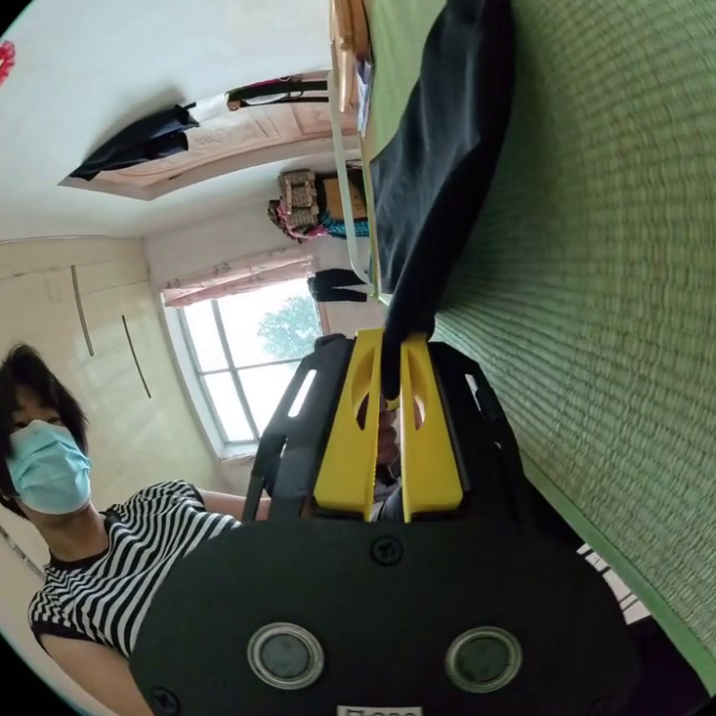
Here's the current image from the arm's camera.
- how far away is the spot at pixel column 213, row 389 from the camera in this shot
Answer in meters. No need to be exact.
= 5.3
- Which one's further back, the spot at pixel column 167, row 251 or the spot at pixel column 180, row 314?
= spot at pixel column 180, row 314
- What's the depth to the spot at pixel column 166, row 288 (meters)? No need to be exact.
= 4.1
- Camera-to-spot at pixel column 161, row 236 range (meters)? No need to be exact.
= 3.7
